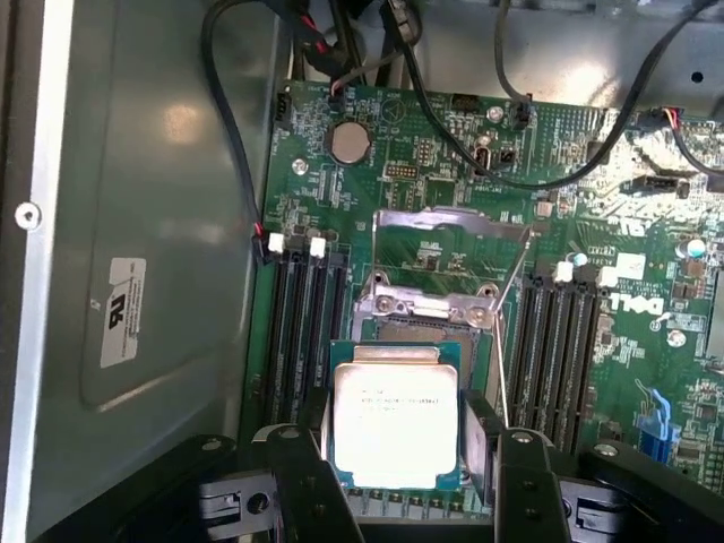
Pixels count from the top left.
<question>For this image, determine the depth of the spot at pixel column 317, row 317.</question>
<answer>0.226 m.</answer>
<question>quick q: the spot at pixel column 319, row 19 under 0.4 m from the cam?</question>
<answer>Yes.</answer>
